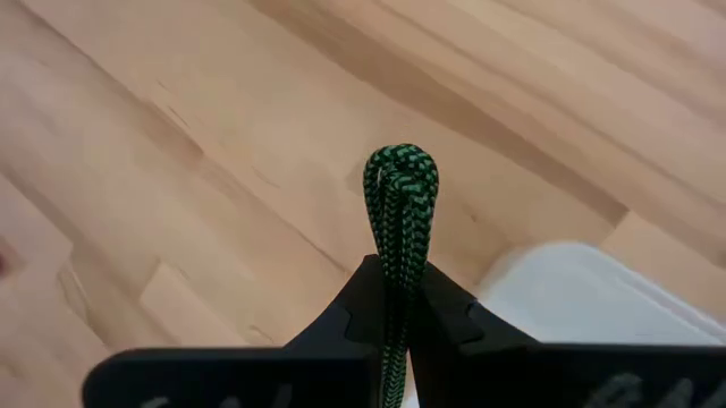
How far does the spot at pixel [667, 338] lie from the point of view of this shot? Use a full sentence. The camera is separated from the spot at pixel [667, 338] by 8.2 inches.
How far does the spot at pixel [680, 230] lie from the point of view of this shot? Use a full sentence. The camera is separated from the spot at pixel [680, 230] by 8.1 inches.
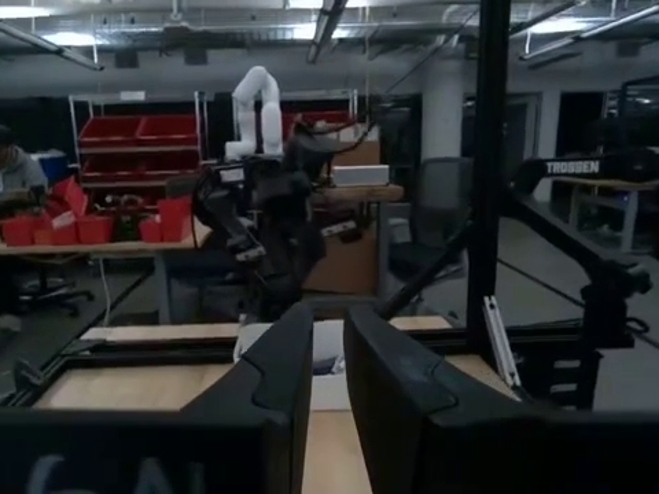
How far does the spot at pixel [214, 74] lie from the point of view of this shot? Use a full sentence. The camera is separated from the spot at pixel [214, 74] by 191.7 inches.
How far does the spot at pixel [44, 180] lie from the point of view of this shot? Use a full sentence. The camera is separated from the spot at pixel [44, 180] by 109.1 inches.
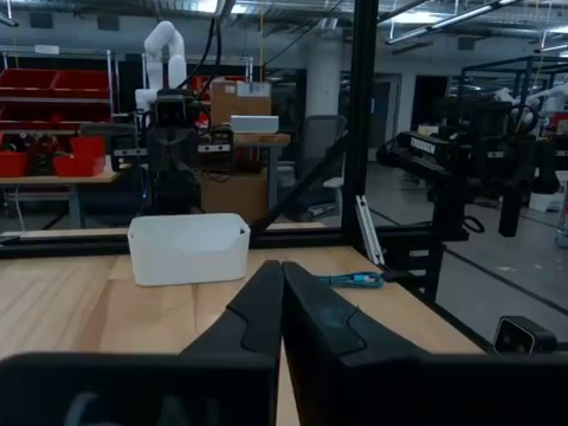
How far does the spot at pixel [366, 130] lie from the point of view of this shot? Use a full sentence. The camera is separated from the spot at pixel [366, 130] by 31.1 inches.
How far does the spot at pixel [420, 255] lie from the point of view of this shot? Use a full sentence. The camera is separated from the spot at pixel [420, 255] by 34.5 inches.
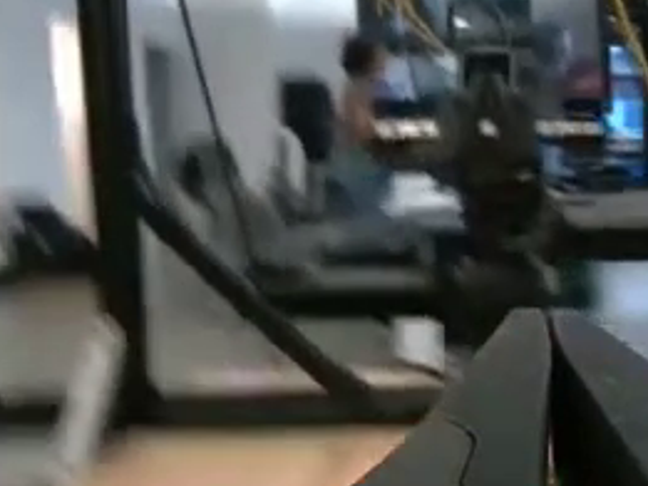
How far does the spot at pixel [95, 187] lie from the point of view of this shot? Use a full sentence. The camera is separated from the spot at pixel [95, 187] by 30.6 inches.
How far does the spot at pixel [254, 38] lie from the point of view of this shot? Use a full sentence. The camera is separated from the spot at pixel [254, 38] by 185.7 inches.
